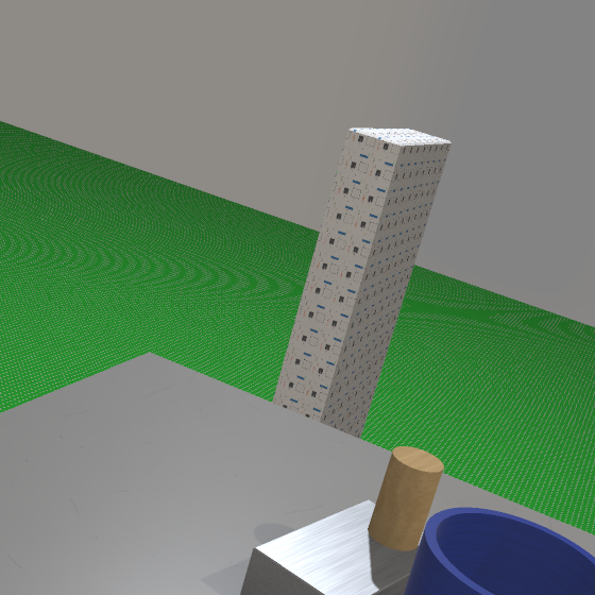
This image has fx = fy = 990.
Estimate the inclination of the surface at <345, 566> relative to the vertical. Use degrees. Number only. 90
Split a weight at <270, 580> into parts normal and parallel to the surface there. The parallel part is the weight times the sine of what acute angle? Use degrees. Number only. 90
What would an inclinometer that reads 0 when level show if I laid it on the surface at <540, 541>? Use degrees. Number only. 90
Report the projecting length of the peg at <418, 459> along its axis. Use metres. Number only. 0.037
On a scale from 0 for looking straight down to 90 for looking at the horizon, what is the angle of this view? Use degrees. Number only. 75
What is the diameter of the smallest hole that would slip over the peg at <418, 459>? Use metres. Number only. 0.022
